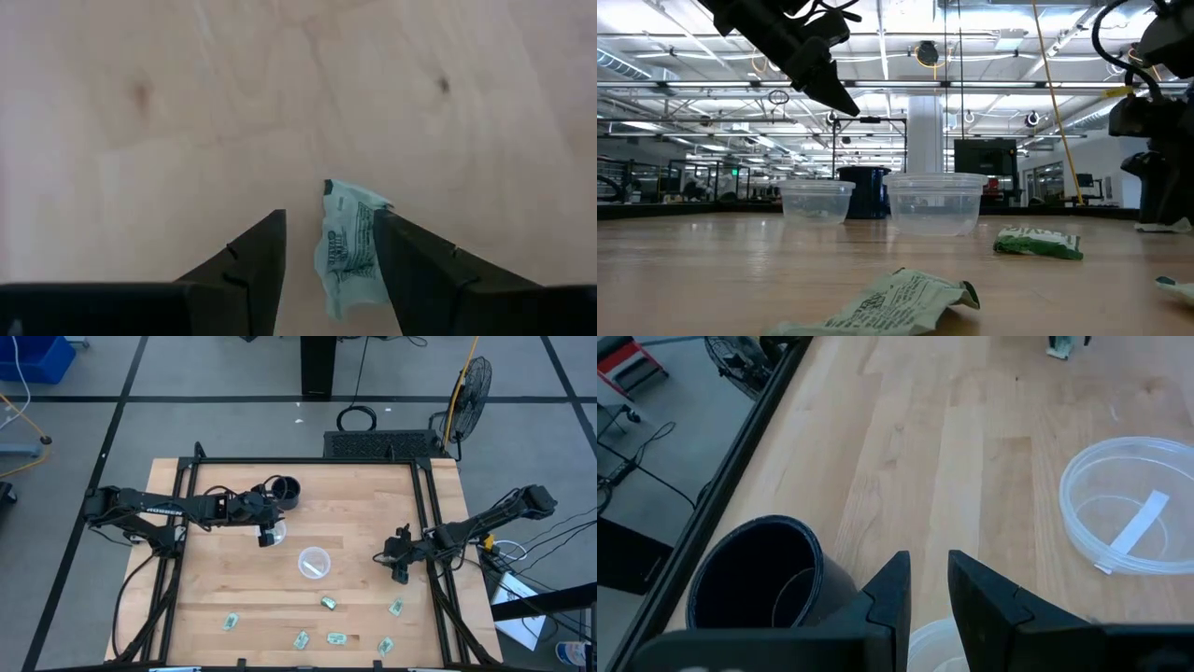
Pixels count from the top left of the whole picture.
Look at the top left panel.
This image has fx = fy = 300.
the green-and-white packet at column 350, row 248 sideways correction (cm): 0.9 to the right
